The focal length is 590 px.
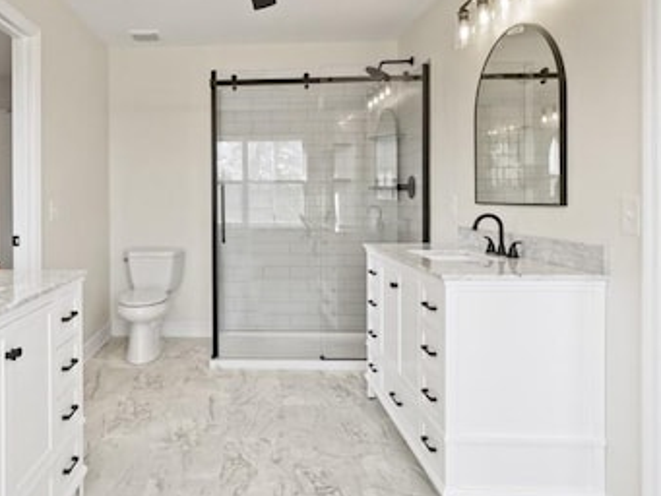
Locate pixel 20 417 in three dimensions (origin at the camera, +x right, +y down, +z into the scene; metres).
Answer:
(-0.88, 0.48, 1.57)

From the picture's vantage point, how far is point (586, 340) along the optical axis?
7.50 feet

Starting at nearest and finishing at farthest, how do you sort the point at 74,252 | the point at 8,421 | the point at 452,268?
the point at 8,421, the point at 452,268, the point at 74,252

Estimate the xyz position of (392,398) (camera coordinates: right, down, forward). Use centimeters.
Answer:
(28, 73, 304)

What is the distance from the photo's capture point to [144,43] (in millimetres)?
4519

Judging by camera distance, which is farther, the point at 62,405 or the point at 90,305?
the point at 90,305

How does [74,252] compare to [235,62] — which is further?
[235,62]

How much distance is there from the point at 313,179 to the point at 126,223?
1.64 metres

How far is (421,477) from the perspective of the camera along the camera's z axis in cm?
264

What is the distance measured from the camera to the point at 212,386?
365cm

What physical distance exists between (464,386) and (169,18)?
3122 millimetres

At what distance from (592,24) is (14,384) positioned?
229cm

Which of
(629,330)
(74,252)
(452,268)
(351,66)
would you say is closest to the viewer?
(629,330)

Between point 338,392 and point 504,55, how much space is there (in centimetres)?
210

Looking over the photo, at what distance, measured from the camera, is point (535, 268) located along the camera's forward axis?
8.17ft

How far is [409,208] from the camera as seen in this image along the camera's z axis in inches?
172

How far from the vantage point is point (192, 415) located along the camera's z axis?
3.14 meters

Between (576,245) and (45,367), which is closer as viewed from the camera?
(45,367)

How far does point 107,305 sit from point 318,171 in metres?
2.02

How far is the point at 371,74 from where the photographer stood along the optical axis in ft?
13.9

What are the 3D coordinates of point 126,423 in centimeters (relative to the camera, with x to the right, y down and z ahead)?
(-106, 91, 297)

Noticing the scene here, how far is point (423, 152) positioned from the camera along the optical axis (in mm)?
4177

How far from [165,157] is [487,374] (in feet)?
11.1
